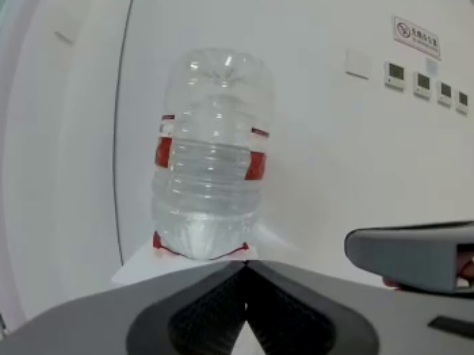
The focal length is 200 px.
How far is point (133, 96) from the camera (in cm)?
58.7
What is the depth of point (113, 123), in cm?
58.5
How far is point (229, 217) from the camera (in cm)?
38.4
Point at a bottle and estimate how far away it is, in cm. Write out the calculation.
Position in the image: (209, 161)
Opposite edges: (157, 147), (265, 161)
Span in pixels = √((265 - 157)² + (161 - 147)²) = 109 px
True span ≈ 21.8 cm
Distance from the camera = focal length × true span / span in pixels = 200 × 21.8 / 109 = 40.0 cm
